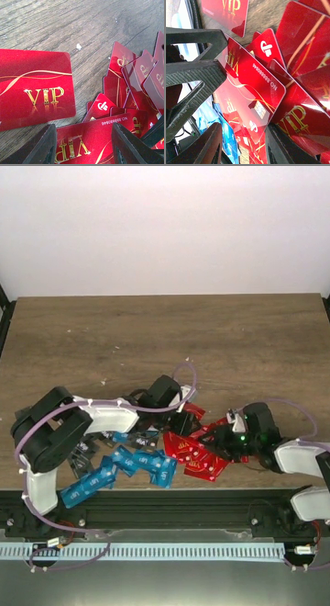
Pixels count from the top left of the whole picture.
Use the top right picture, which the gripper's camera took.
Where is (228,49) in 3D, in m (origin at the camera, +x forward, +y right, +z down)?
(0.123, -0.018, -0.030)

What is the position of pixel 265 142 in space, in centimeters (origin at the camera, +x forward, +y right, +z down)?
(10.3, 1.4, 4.7)

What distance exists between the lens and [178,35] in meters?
0.111

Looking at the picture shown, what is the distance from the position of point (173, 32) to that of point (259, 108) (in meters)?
0.096

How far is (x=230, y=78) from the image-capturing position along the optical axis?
0.132 m

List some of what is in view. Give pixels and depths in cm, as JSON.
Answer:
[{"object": "numbered red card", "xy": [252, 85], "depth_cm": 10.3}]

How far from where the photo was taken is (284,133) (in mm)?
75

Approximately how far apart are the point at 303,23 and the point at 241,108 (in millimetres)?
90

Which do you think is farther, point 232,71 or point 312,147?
point 232,71

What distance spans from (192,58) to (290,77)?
180 millimetres

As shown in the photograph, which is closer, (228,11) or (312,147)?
(312,147)

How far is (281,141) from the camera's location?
0.069 metres

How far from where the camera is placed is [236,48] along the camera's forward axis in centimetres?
11.1

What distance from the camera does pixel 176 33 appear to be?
0.359 feet

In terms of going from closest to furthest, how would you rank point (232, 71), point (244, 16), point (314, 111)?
1. point (314, 111)
2. point (244, 16)
3. point (232, 71)

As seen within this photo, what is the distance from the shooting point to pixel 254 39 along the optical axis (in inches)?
3.63

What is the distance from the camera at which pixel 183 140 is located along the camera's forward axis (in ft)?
1.406

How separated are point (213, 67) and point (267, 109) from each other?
0.152ft
